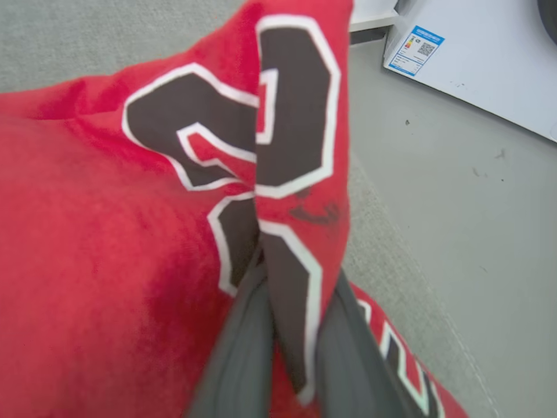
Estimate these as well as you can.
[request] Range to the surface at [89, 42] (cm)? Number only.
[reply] 14.1
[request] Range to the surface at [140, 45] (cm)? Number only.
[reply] 14.9
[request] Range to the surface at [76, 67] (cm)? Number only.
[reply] 13.3
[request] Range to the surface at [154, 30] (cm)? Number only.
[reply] 15.7
